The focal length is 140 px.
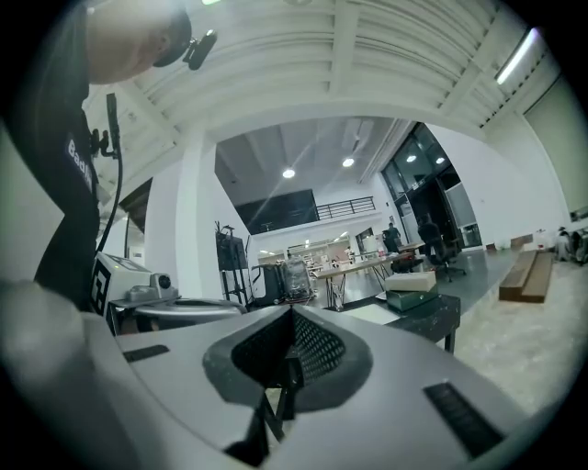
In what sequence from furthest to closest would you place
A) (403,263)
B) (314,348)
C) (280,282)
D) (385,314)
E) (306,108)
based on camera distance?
(280,282)
(403,263)
(306,108)
(385,314)
(314,348)

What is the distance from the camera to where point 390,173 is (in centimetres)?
511.0

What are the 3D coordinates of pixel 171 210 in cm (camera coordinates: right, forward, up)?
(-127.9, 114.5, 25.4)

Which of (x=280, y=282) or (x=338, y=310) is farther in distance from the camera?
(x=280, y=282)

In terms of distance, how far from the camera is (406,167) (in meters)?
4.150

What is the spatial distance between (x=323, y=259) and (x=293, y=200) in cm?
291.3

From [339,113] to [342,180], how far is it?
5.655 meters

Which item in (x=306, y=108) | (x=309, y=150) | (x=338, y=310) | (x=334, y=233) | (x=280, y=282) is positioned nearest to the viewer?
(x=338, y=310)

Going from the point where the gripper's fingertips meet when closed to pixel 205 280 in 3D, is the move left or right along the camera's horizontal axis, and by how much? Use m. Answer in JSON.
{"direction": "left", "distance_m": 0.589}

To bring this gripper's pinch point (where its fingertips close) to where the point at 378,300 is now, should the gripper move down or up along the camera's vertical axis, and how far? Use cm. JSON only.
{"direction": "down", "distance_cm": 35.2}

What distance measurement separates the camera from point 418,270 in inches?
84.27

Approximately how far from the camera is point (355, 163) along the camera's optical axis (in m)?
5.567

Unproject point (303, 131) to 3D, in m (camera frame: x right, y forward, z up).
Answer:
(0.270, 3.829, 3.308)

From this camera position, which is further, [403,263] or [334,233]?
[334,233]

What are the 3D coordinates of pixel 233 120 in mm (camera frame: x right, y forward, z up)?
(-596, 1059, 1116)

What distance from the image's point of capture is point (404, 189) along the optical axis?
4.591m

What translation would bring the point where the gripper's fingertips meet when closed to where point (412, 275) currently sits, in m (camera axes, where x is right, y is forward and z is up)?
(0.603, 0.465, -0.155)

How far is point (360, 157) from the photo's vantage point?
5.184 metres

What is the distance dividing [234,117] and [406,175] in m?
5.971

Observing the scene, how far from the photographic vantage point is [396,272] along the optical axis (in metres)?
2.256

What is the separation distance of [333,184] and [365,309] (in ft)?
21.211

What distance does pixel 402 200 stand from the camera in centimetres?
482.0

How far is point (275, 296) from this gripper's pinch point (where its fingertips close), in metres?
3.342

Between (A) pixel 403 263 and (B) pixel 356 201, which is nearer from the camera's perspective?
(A) pixel 403 263

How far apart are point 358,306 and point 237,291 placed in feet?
6.622

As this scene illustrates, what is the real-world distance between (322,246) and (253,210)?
3440 millimetres

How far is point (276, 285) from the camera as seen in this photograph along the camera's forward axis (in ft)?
10.464
